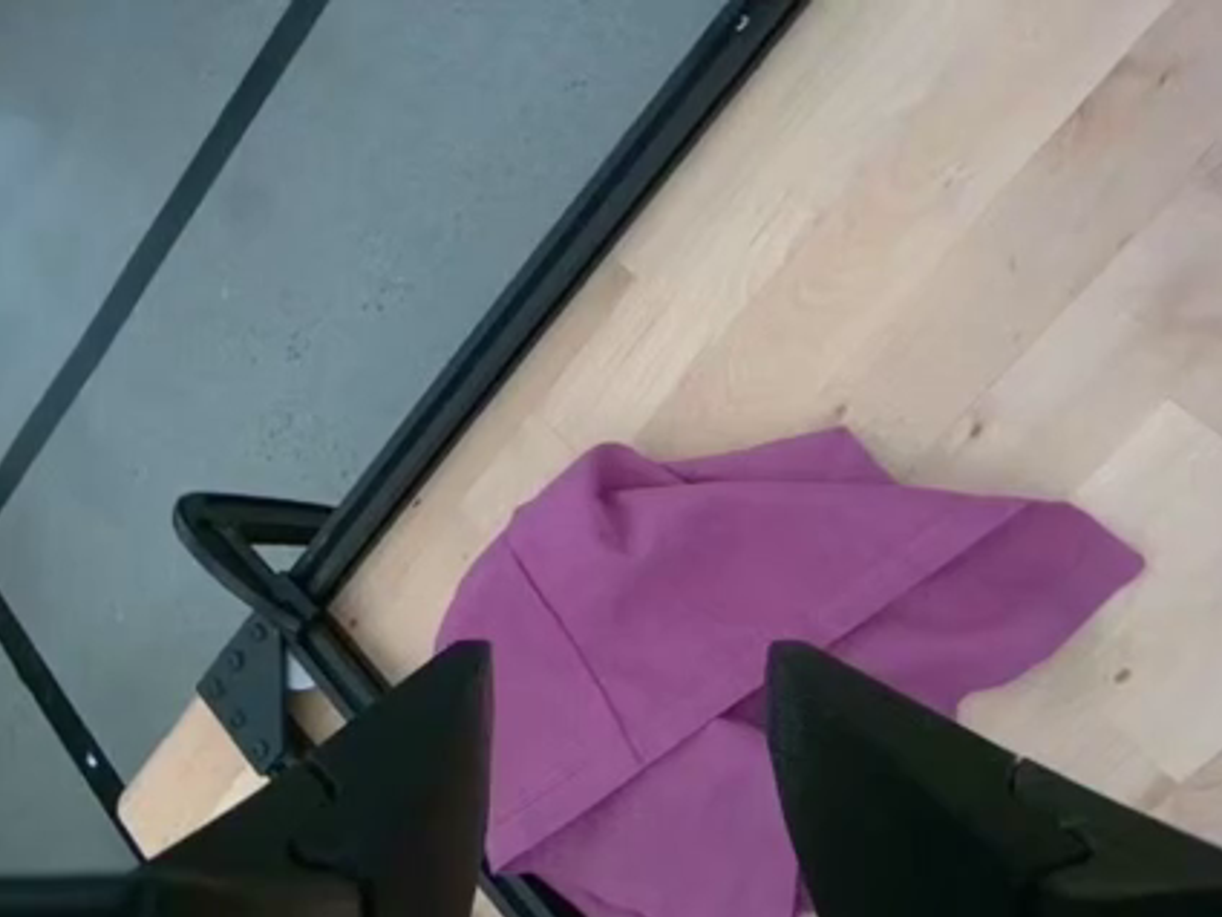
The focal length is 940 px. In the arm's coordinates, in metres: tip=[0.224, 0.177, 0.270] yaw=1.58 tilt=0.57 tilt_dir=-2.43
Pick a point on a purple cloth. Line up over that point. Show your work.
Purple cloth: at (672, 563)
Spot straight below the gripper: (855, 626)
Offset right in the picture ~ -0.064 m
Offset up in the picture ~ 0.025 m
Picture right, in the arm's axes = (cos(yaw), sin(yaw)) = (cos(1.58), sin(1.58)) = (-0.009, 1.000)
Picture up, in the arm's axes = (-sin(yaw), cos(yaw)) = (-1.000, -0.009)
Move = offset right * picture right + offset up * picture up = -0.064 * (-0.009, 1.000) + 0.025 * (-1.000, -0.009) = (-0.024, -0.064) m
Target = tip + move = (0.224, 0.177) + (-0.024, -0.064) = (0.200, 0.113) m
Distance to move = sqrt((-0.024)**2 + (-0.064)**2) = 0.068 m
Lined up already (within 0.02 m)? 0.068 >= 0.02, so no
